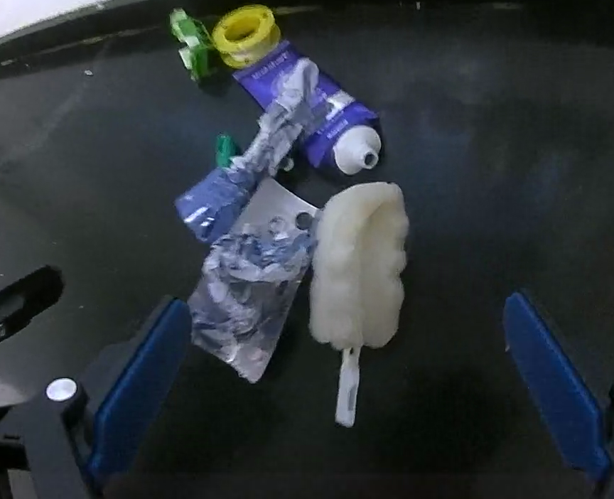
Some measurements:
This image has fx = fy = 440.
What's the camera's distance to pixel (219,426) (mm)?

254

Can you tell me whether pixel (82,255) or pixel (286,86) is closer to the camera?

pixel (286,86)

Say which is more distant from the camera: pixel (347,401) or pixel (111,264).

pixel (111,264)

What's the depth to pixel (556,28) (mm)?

265

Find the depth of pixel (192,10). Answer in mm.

371

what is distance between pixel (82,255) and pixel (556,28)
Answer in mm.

426

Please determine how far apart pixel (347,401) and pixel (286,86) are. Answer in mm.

199

